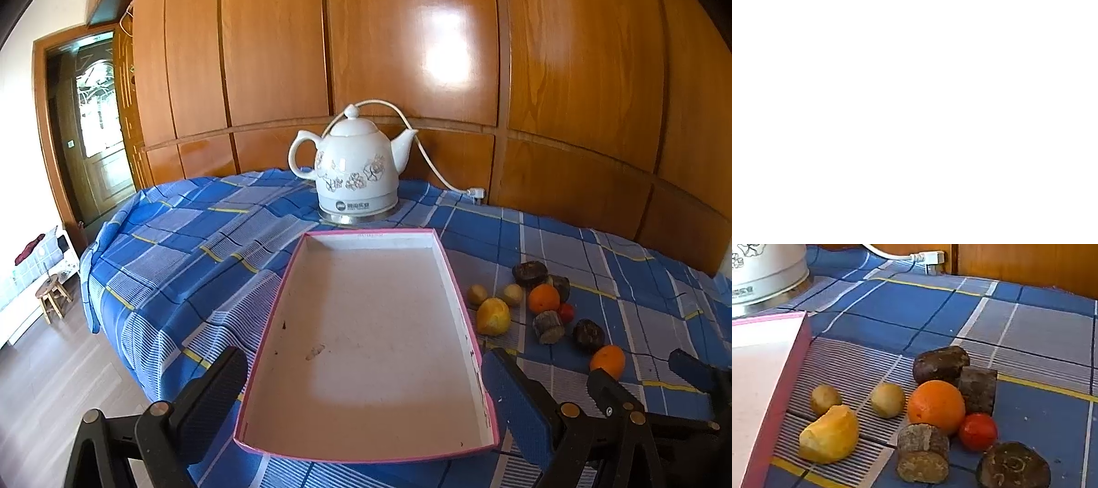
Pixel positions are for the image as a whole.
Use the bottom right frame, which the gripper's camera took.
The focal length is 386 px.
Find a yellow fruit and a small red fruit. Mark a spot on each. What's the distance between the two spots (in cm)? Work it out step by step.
Yellow fruit: at (829, 434), depth ≈ 24.1 cm
Small red fruit: at (978, 430), depth ≈ 25.9 cm
Offset across the image ≈ 9.7 cm
Depth offset = 25.9 - 24.1 = 1.8 cm
Straight-line distance = sqrt(offset across the image^2 + depth offset^2) = sqrt(9.7^2 + 1.8^2) = 9.9 cm
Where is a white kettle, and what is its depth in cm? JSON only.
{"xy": [748, 251], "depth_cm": 38.9}
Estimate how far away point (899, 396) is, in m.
0.285
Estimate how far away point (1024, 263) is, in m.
0.501
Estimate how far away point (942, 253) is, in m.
0.519
